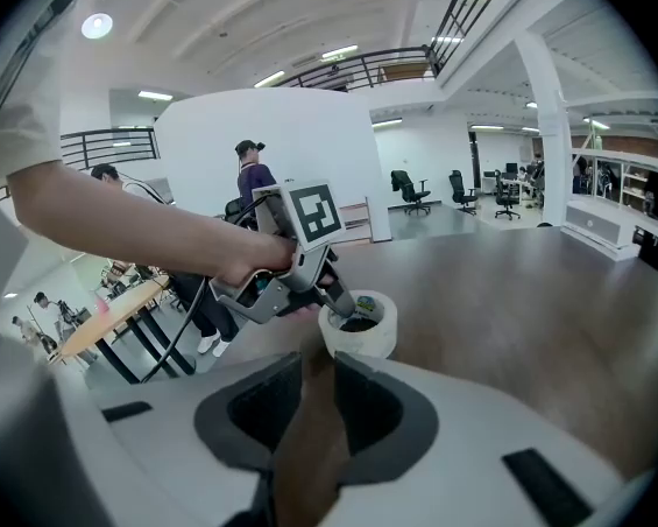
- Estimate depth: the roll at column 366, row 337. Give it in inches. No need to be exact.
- roughly 8 in
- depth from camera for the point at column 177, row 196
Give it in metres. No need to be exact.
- roughly 2.74 m
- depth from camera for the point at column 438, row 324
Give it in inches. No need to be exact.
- roughly 10 in
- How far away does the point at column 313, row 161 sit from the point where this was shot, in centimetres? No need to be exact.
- roughly 221 cm
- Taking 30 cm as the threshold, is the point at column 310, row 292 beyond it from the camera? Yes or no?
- no
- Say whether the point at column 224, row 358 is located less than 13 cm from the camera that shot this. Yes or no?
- no
